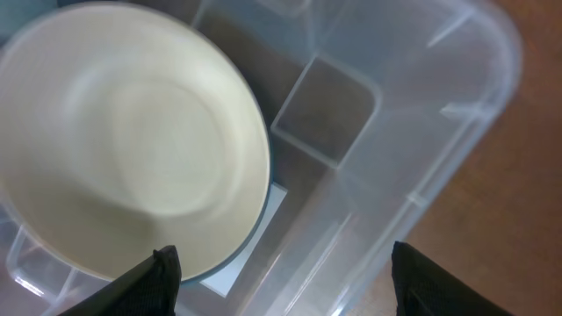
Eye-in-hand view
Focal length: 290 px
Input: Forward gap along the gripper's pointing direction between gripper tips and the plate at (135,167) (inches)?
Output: 5.9 inches
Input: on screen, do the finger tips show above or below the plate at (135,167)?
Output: below
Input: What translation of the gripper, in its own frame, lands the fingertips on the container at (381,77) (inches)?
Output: right: 3.5 inches; up: 1.2 inches; forward: 7.1 inches
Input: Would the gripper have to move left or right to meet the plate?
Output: left
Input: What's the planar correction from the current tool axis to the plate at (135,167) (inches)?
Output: left: 5.0 inches; down: 1.6 inches
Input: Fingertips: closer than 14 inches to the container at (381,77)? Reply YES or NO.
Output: YES
